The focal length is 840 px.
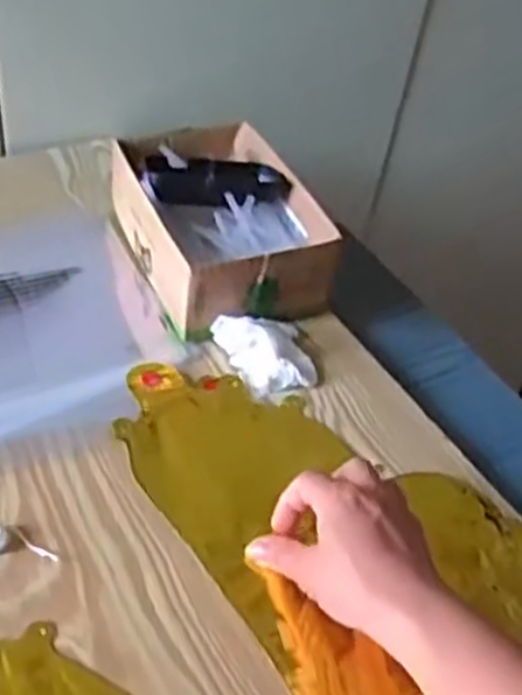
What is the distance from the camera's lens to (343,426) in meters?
0.606

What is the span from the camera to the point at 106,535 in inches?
19.88

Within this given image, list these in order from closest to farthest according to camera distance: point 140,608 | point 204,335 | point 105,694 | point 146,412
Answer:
point 105,694 → point 140,608 → point 146,412 → point 204,335

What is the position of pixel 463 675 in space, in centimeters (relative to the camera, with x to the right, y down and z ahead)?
(9.6, 15.5, 38.6)

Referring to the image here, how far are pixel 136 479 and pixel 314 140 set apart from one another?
57.5cm

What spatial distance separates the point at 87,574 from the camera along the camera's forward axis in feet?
1.582

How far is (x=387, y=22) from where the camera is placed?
95.8 cm

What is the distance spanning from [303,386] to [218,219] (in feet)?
0.510

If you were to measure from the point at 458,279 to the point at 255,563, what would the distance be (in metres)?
1.308

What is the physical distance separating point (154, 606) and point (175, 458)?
114 mm

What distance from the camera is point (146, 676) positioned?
0.438m

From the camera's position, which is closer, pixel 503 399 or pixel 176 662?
pixel 176 662

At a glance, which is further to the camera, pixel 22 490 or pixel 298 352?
pixel 298 352

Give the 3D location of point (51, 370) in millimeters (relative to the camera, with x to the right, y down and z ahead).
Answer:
(-153, 17, 610)

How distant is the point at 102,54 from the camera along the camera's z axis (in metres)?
0.841

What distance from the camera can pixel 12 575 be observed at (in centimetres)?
47.4

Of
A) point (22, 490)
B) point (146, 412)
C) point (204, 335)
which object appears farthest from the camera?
point (204, 335)

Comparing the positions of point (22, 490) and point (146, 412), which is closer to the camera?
point (22, 490)

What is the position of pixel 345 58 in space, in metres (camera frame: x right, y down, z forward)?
(0.086, -0.301, 0.965)

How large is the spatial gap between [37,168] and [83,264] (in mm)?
167

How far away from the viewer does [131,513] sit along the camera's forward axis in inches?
20.45

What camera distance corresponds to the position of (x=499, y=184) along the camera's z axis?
5.359 feet

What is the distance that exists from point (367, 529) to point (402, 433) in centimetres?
16.5
